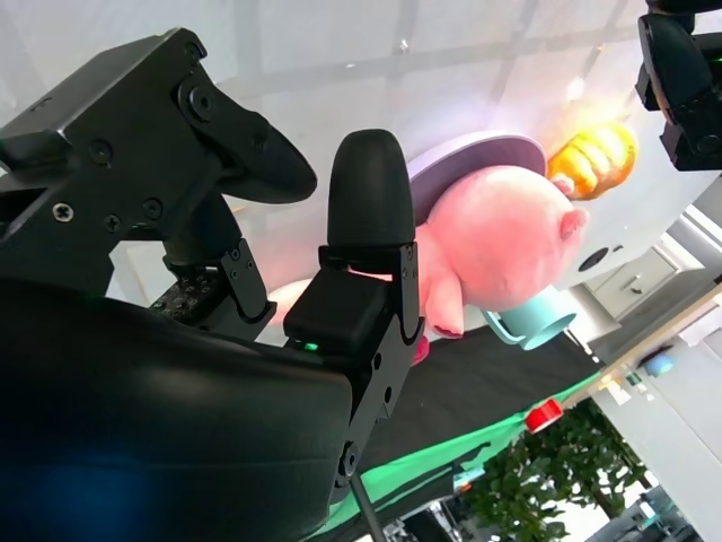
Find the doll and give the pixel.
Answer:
(496, 243)
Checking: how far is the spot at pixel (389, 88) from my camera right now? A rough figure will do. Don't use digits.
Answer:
two hundred sixty-one millimetres
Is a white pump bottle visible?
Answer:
no
